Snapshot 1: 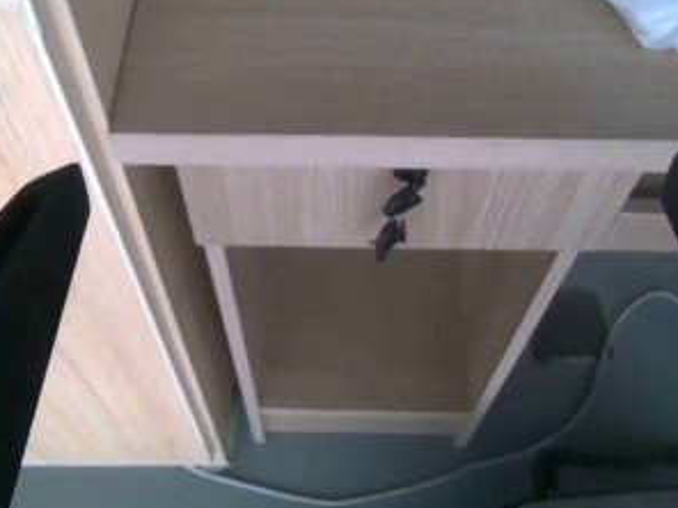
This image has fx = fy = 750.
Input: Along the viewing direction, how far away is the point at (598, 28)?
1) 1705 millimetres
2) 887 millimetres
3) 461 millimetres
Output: 3) 461 millimetres
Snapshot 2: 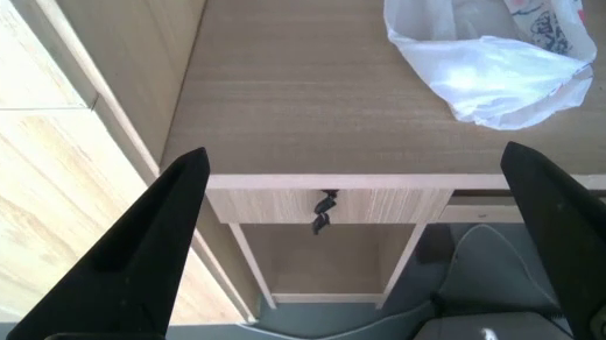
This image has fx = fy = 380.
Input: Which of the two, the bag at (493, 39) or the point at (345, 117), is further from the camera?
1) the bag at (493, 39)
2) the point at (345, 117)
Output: 2) the point at (345, 117)
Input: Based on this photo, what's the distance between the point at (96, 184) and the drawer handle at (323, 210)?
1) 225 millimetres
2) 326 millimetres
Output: 1) 225 millimetres
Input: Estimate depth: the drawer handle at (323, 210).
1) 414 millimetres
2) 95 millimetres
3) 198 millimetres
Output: 1) 414 millimetres
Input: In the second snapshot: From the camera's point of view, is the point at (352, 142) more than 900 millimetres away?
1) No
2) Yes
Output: 1) No
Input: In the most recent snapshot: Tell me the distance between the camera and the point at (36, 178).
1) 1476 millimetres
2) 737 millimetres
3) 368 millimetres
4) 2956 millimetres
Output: 3) 368 millimetres
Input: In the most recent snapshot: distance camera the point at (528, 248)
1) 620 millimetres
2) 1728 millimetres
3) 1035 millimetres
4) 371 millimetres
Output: 3) 1035 millimetres
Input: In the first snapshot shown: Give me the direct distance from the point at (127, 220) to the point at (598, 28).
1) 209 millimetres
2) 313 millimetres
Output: 2) 313 millimetres
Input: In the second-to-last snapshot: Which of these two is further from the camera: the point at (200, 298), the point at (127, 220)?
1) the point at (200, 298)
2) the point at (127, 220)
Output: 1) the point at (200, 298)
